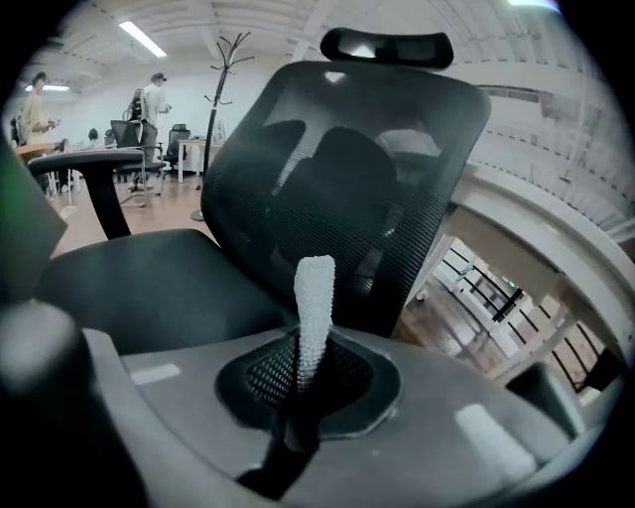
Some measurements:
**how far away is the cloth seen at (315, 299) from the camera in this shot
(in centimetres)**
~8.9 cm

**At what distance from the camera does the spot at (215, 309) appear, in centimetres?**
~19.2 cm

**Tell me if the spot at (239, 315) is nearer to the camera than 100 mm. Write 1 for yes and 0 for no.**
0

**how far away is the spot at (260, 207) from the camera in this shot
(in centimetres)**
~24.1 cm

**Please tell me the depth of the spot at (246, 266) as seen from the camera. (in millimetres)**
~288 mm

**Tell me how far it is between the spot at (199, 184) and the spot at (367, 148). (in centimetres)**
~305.1 cm

